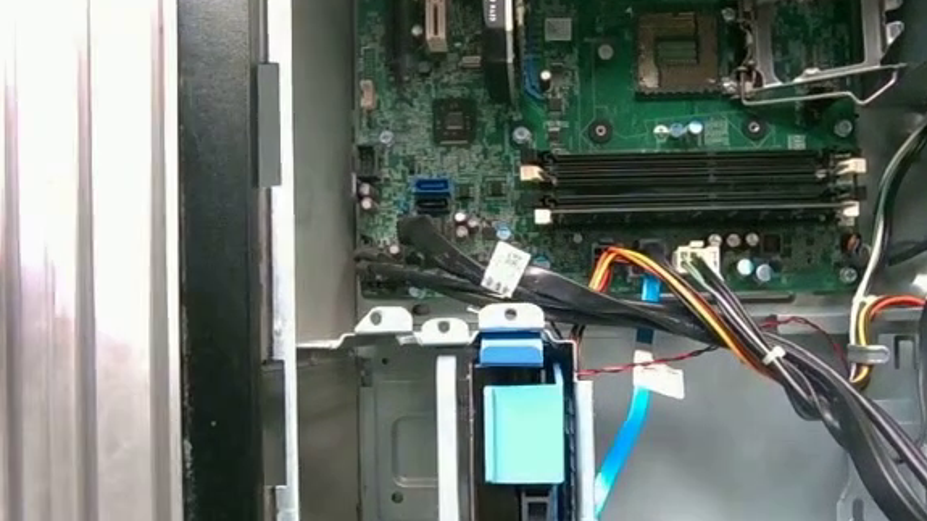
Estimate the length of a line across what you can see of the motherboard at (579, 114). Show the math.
Physical span ~ 24.2 cm
Edge pixels: (358, 114), (855, 114)
Apparent span = 855 - 358 = 497 px
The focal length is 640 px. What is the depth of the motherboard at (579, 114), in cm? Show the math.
Distance from the camera = focal length * physical span / apparent span = 640 * 24.2 / 497 = 31.2 cm
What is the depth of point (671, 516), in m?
0.326
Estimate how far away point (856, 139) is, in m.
0.316
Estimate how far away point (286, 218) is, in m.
0.163
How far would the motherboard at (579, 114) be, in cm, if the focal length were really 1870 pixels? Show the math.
Distance from the camera = focal length * physical span / apparent span = 1870 * 24.2 / 497 = 91.1 cm
